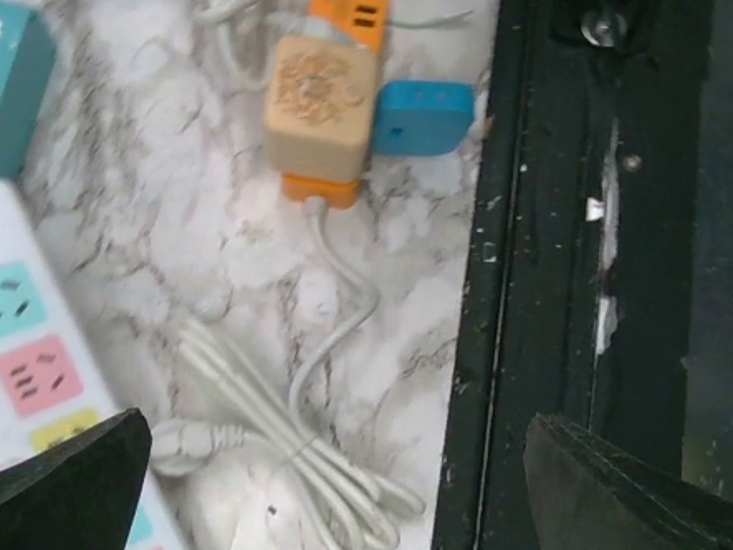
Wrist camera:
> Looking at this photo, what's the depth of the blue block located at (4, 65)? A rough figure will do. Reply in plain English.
37cm, roughly.
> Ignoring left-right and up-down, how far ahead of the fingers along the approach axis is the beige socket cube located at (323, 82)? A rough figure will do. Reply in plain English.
24cm from the fingertips.
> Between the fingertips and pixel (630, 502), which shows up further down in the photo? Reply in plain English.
In the photo, pixel (630, 502) appears further down.
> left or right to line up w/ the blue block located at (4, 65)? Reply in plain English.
left
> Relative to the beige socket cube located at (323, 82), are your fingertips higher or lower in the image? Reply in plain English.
In the image, the fingertips appear lower than the beige socket cube located at (323, 82).
